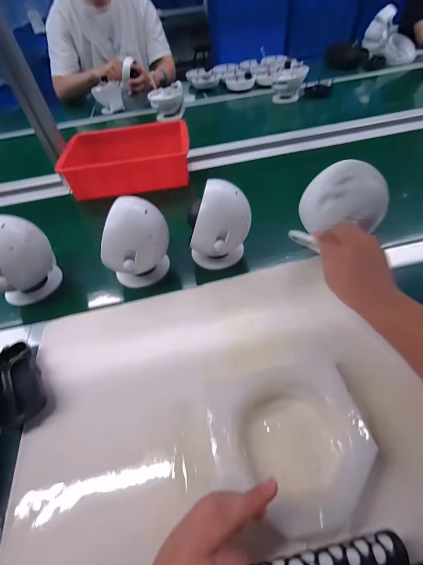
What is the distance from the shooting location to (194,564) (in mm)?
175

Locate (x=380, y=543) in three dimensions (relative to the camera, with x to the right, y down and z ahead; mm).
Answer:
(120, 185, 193)

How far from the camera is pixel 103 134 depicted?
654 millimetres

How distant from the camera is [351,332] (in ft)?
1.053

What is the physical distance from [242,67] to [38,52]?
135.5 cm

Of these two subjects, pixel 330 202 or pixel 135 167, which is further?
pixel 135 167

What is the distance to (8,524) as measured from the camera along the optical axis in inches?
10.33

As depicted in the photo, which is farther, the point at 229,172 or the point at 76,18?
the point at 76,18

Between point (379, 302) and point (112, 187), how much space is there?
58.8 centimetres

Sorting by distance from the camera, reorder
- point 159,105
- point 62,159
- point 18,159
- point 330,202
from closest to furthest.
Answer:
1. point 330,202
2. point 62,159
3. point 159,105
4. point 18,159

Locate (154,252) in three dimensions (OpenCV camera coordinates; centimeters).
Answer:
(-8.6, -4.5, 41.1)

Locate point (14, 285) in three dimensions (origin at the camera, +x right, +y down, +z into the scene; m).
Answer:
(-0.291, 0.004, 0.403)

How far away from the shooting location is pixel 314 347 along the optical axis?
324 mm

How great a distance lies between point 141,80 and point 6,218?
91.7 cm

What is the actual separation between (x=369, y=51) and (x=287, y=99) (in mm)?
495

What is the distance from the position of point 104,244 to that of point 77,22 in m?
1.234

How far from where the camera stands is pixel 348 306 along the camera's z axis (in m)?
0.343

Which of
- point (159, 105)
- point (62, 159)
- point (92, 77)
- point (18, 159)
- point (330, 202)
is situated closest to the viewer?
point (330, 202)

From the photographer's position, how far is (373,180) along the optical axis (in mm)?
352

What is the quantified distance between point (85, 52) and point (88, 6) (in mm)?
145

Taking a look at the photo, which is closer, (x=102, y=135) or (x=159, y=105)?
(x=102, y=135)

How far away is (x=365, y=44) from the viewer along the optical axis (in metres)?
1.159

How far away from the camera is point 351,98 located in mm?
1213
